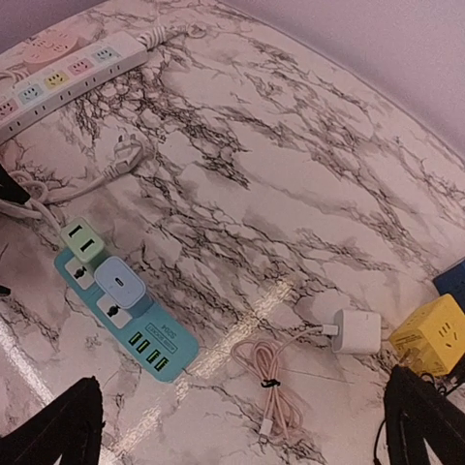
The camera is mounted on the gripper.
<question>left or right of the jaws: the white charger at pixel (358, 338)</question>
<answer>Right</answer>
<question>left or right of the jaws: the yellow cube socket at pixel (436, 334)</question>
<answer>Right</answer>
<question>left or right of the jaws: the teal power strip at pixel (161, 344)</question>
<answer>Left</answer>
<question>How much distance separates the camera from the white charger at pixel (358, 338)? Answer in mm. Roughly is fine.</question>
<answer>About 291 mm</answer>
<question>If we only count the gripper's forward direction, how far is the teal power strip at pixel (161, 344) from the fingertips? Answer in mm. Roughly is fine.</question>
<answer>About 137 mm</answer>
<question>How far must you still advance to be level with the yellow cube socket at pixel (436, 334)? Answer in mm. Roughly is fine.</question>
<answer>About 134 mm</answer>
